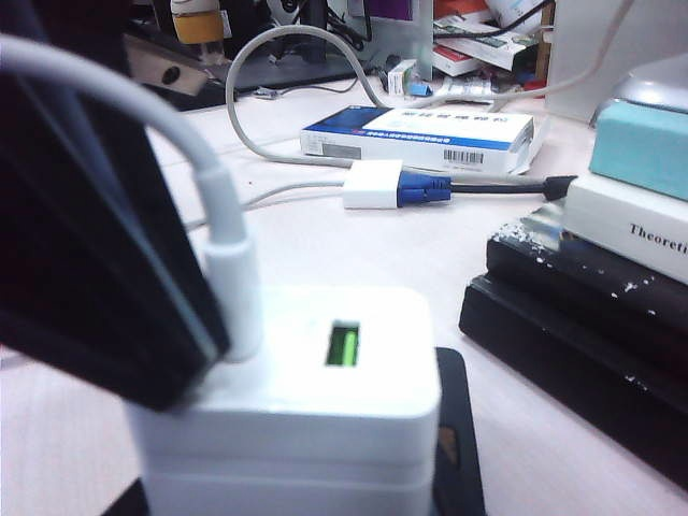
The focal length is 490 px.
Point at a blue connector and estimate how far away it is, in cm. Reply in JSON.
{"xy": [416, 188], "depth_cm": 34.5}
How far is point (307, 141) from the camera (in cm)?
45.4
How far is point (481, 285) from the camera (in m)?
0.21
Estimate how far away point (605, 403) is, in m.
0.17
